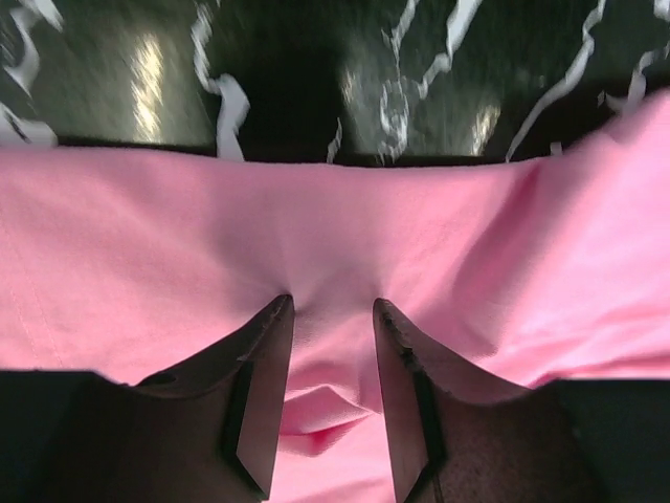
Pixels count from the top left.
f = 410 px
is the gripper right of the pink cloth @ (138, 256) yes
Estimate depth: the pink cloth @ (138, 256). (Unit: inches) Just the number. 5.1
